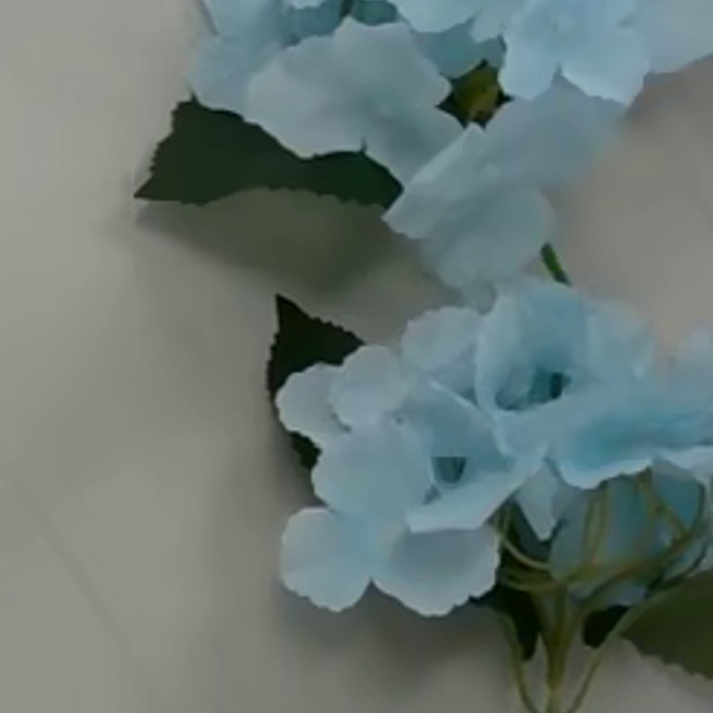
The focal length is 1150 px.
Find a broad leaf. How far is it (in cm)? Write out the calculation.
Position in the image: (199, 158)
Endpoints: (154, 148), (391, 174)
Apparent size = √((391 - 154)² + (174 - 148)²) = 238 px
Physical size ≈ 6.5 cm
Depth = focal length · physical size / apparent size = 1150 · 6.5 / 238 = 31.4 cm
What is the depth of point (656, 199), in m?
0.465
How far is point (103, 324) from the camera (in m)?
0.292
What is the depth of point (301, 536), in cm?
26.8
